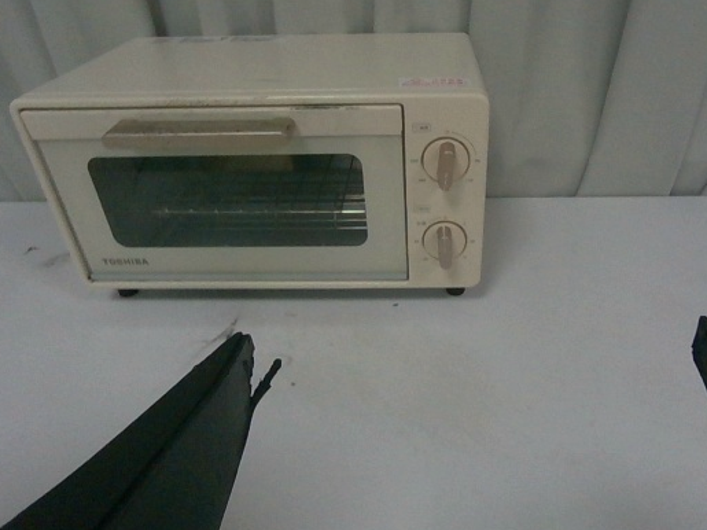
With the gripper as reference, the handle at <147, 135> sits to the left.
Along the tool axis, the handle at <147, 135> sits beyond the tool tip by 28.8cm.
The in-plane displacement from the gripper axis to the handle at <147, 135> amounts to 19.6cm to the left and 7.6cm down.
